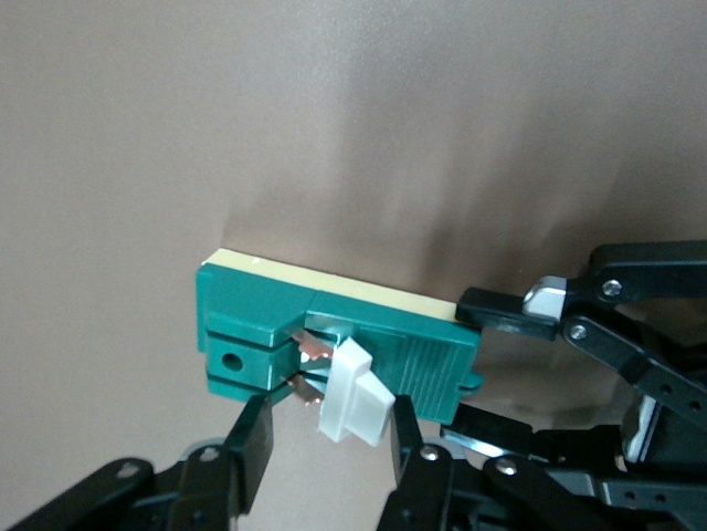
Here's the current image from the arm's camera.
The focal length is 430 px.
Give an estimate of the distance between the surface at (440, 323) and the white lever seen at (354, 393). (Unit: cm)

4.4

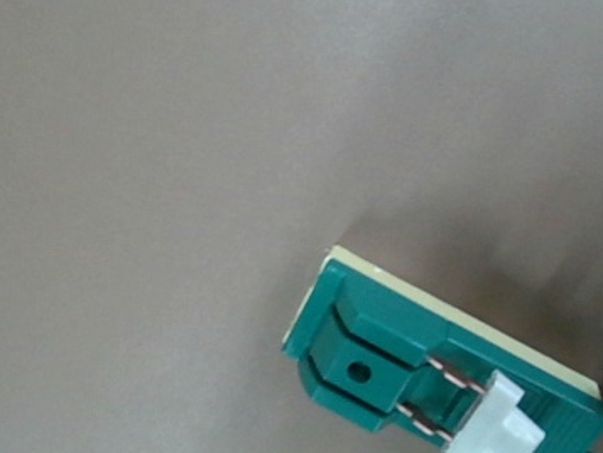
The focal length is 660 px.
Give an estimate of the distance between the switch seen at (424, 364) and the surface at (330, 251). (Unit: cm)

6.1

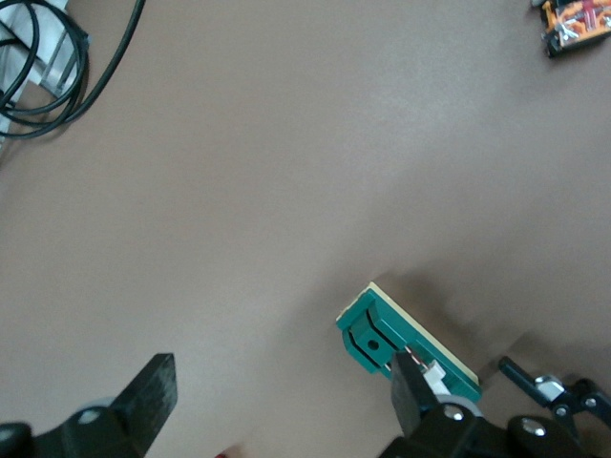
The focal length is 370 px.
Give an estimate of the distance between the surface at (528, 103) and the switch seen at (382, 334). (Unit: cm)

19.7

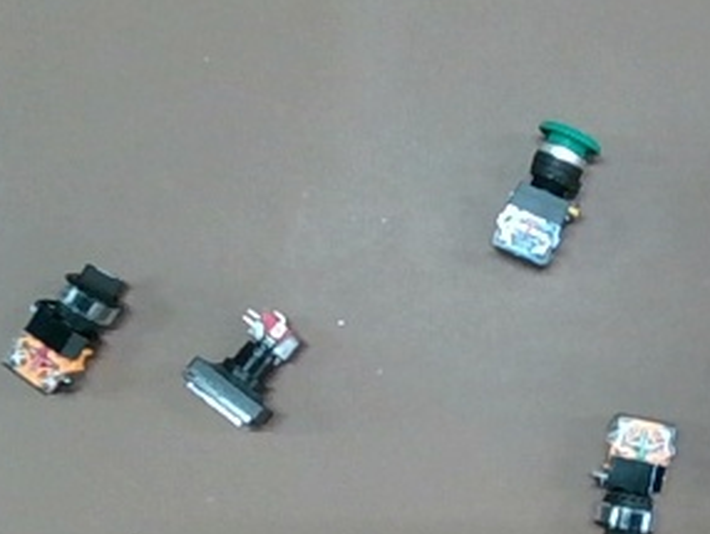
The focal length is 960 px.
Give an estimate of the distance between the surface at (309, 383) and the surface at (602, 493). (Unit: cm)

18.6

